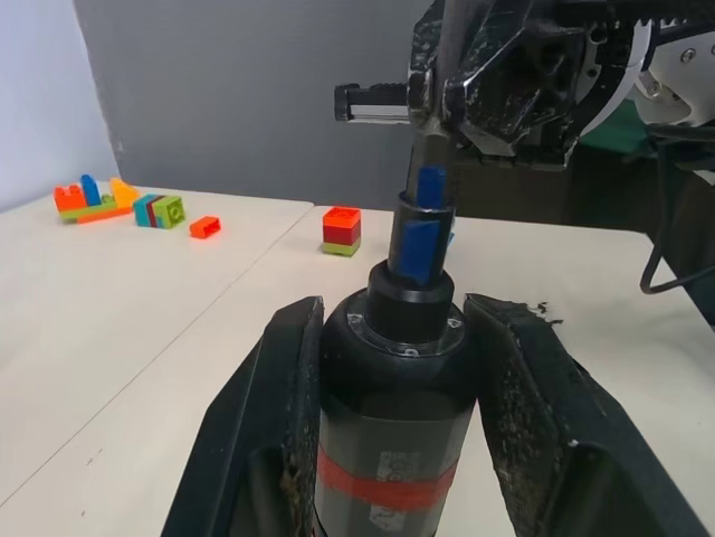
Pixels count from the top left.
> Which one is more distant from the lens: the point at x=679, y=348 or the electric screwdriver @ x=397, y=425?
The point at x=679, y=348.
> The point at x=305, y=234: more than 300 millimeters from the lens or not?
Yes.
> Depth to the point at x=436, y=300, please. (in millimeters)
80 millimeters.
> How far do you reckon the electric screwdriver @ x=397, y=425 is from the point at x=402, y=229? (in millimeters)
36 millimeters.
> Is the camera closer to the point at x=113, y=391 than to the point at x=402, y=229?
No.
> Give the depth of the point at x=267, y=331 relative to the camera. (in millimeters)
79 millimeters.
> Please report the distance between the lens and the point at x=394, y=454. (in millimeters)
84 millimeters.
